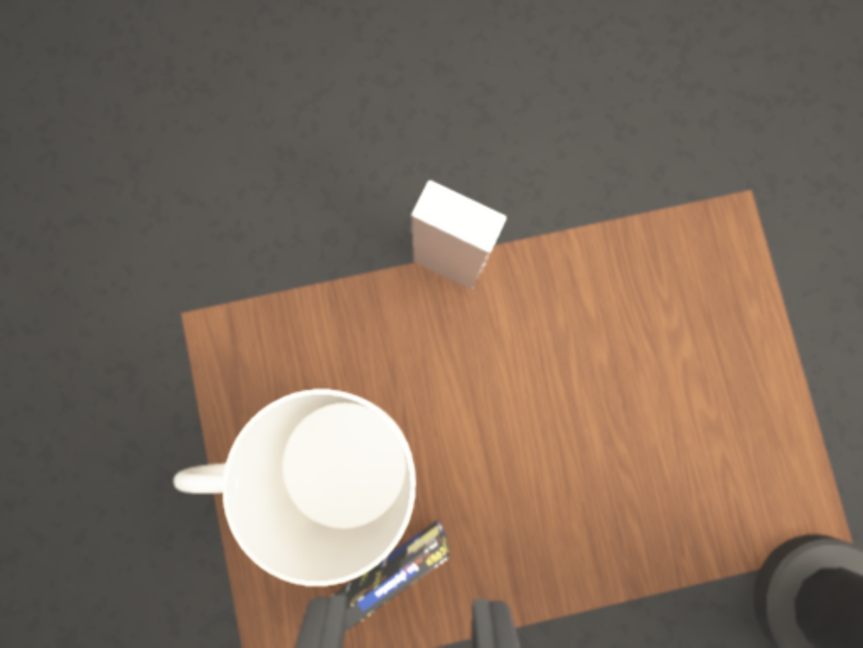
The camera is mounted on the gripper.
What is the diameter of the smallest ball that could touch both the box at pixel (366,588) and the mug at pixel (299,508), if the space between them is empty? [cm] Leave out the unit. 1.9
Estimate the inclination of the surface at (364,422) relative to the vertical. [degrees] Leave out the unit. 90
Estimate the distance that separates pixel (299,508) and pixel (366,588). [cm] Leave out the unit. 8.0
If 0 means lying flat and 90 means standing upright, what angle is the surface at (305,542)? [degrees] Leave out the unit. 86
